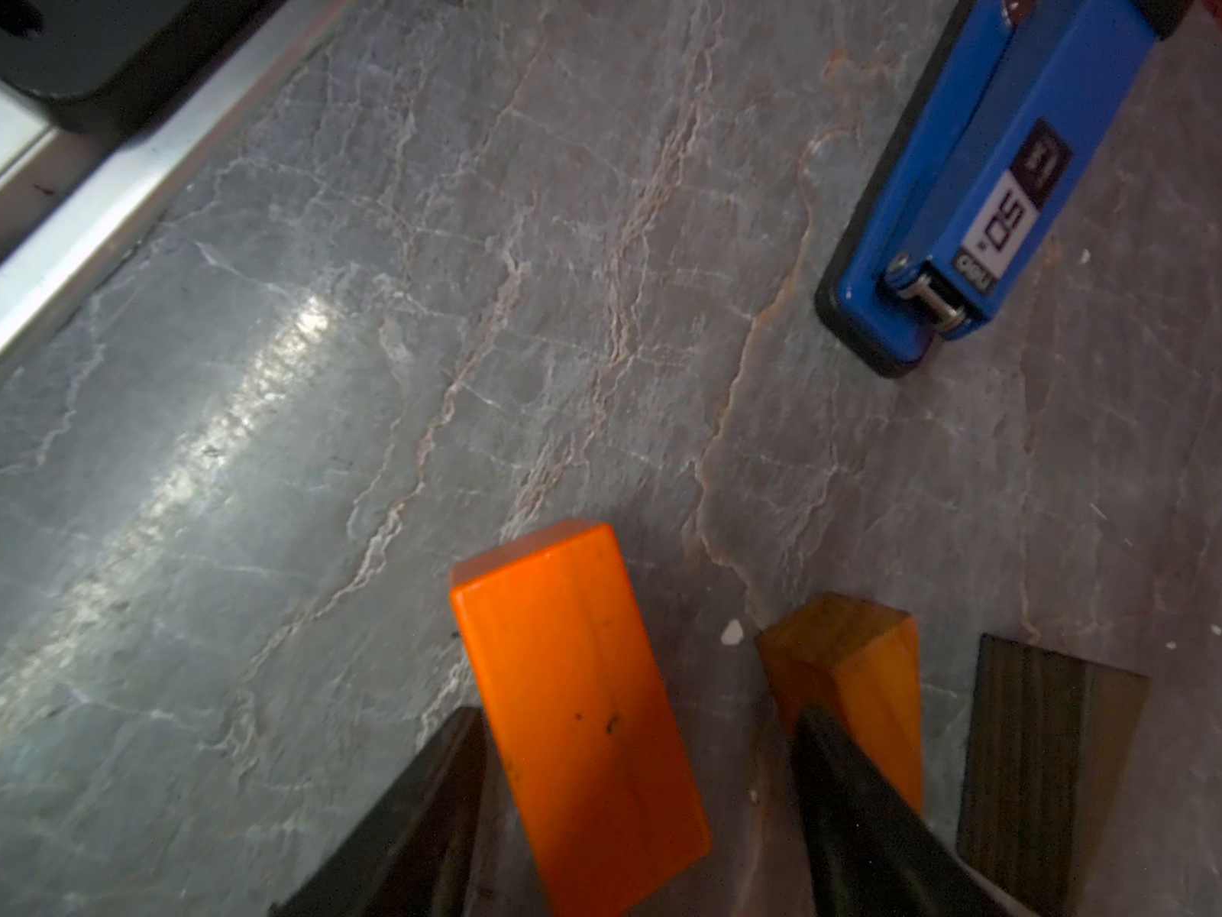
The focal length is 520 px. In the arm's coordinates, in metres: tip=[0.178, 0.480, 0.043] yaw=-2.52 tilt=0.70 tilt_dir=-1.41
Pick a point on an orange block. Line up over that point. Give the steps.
Orange block: pixel (580, 717)
Going straight down, the gripper lands at: (634, 742)
Error right in the picture ≈ -0.010 m
Error up in the picture ≈ 0.005 m
Picture right, in the arm's axes = (cos(yaw), sin(yaw)) = (cos(-2.52), sin(-2.52)) = (-0.813, -0.582)
Picture up, in the arm's axes = (-sin(yaw), cos(yaw)) = (0.582, -0.813)
Move = error right × picture right + error up × picture up = -0.010 × (-0.813, -0.582) + 0.005 × (0.582, -0.813) = (0.011, 0.002) m
New position = tip + move = (0.178, 0.480) + (0.011, 0.002) = (0.189, 0.482) m
Length of the move = √(0.011² + 0.002²) = 0.011 m
Lined up to begin with (within 0.02 m)? 0.011 < 0.02, so yes
